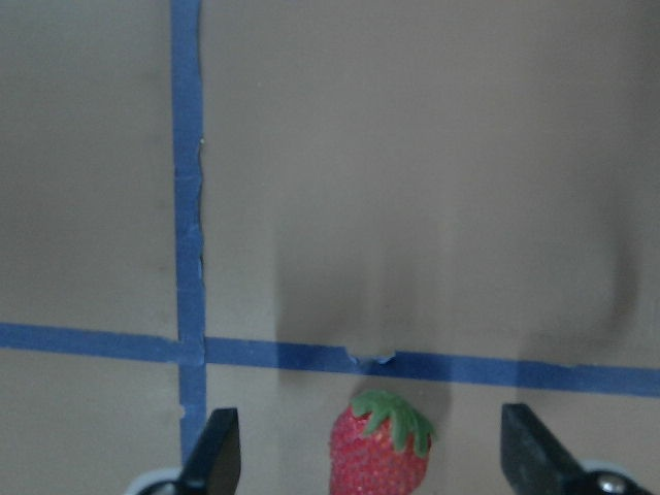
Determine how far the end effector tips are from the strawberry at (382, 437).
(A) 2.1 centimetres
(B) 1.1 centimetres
(A)
